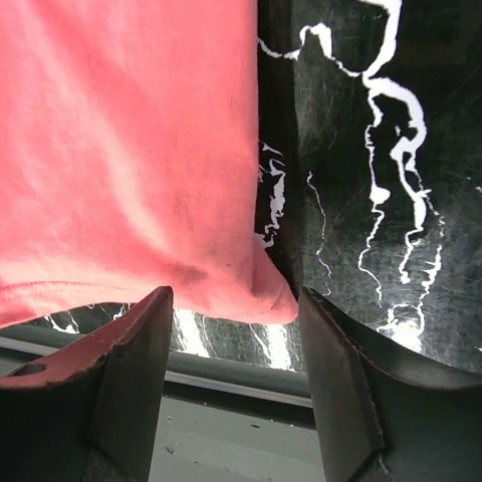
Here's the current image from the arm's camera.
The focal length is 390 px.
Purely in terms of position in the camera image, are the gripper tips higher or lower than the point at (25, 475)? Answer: higher
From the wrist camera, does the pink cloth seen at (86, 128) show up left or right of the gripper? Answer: left
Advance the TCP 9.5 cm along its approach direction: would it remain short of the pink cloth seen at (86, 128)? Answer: no
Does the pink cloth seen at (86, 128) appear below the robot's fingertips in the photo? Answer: no
